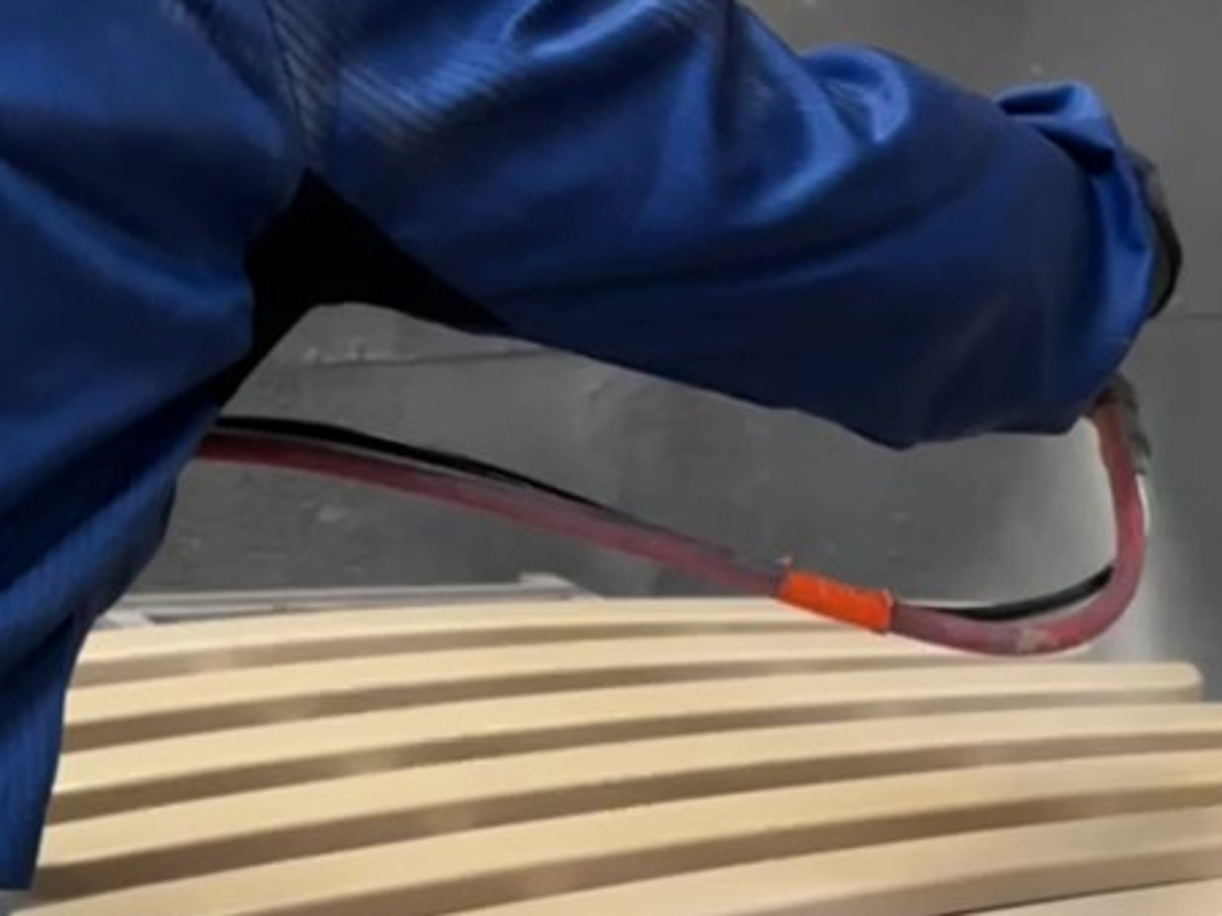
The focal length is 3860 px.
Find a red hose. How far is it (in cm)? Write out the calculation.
Location: (751, 573)
Endpoints: (207, 459), (1133, 581)
Span in pixels = √((1133 − 207)² + (581 − 459)²) = 934 px
True span ≈ 64.8 cm
Distance from the camera = focal length × true span ÷ span in pixels = 3860 × 64.8 ÷ 934 = 267.8 cm
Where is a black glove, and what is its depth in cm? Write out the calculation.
Location: (1158, 234)
Endpoints: (1144, 155), (1163, 310)
Span in pixels = √((1163 − 1144)² + (310 − 155)²) = 156 px
True span ≈ 10.0 cm
Distance from the camera = focal length × true span ÷ span in pixels = 3860 × 10.0 ÷ 156 = 247.4 cm
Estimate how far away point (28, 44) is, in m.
1.97
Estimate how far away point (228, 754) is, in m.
2.77
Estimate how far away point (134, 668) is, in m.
2.97
